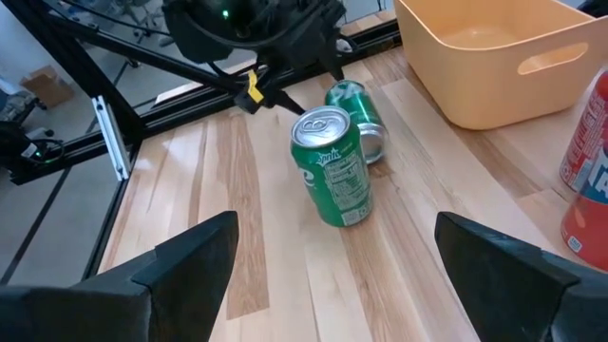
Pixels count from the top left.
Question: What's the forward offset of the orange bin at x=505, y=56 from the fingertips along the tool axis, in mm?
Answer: Approx. 213 mm.

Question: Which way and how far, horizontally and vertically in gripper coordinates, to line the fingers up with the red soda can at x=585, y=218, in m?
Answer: It's 0.197 m right and 0.057 m down in the gripper's frame.

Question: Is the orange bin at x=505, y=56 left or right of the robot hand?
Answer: Pretty sure it's right.

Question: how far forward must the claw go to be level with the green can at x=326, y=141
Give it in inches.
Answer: Something like 6.2 in.

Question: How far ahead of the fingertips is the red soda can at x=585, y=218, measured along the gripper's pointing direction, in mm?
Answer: Roughly 109 mm.

